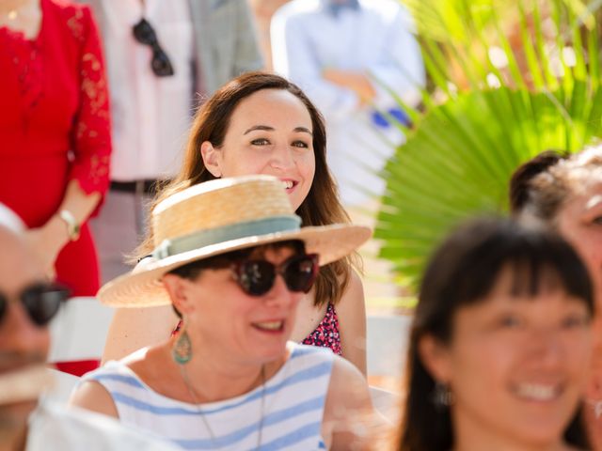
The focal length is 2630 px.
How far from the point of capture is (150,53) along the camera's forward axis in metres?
11.0

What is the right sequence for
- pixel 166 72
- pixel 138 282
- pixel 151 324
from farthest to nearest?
pixel 166 72
pixel 151 324
pixel 138 282

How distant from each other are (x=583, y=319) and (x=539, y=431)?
23 centimetres

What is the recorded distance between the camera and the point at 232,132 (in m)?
8.60

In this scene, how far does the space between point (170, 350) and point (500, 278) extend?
71.7 inches

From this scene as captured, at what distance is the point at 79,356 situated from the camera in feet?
26.9

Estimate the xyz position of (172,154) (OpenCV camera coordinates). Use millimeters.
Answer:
(-540, -299, 11078)

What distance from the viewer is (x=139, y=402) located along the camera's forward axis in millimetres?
6117

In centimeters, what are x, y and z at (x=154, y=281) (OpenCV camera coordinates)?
(-36, 14, 646)

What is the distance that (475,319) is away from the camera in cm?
466

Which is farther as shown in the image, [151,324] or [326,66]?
[326,66]

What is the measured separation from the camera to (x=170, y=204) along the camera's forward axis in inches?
252

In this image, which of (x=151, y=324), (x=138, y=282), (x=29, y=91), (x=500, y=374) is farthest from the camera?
(x=29, y=91)

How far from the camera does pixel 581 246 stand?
21.7 feet

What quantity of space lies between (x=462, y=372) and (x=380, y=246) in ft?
19.5

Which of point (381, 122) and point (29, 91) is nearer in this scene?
point (29, 91)

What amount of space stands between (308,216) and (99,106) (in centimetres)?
116

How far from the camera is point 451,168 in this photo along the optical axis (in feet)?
34.2

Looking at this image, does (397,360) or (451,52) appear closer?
(397,360)

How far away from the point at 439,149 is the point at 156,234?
4.15 meters

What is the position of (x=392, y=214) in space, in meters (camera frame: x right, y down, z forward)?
(0.37, -0.04, 10.57)

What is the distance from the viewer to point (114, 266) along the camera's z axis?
436 inches

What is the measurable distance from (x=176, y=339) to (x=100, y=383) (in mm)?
272
